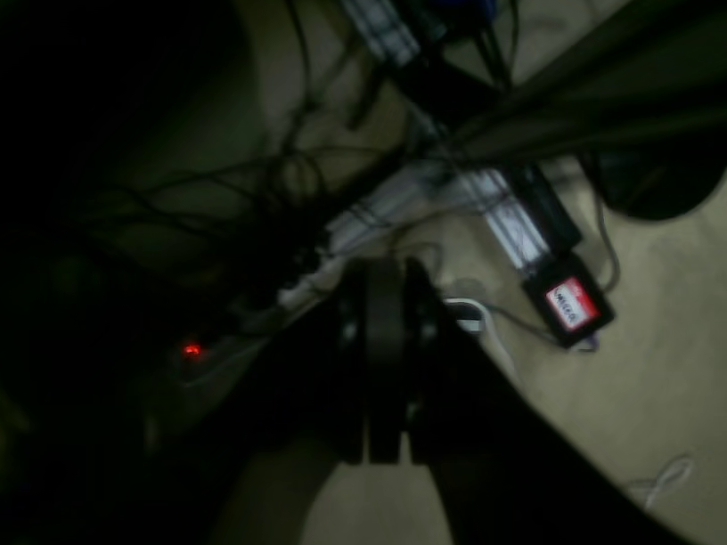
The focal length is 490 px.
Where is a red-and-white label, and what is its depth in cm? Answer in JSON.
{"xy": [567, 296], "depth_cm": 72.6}
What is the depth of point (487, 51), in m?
0.697
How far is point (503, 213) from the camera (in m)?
0.734
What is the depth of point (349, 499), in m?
0.878
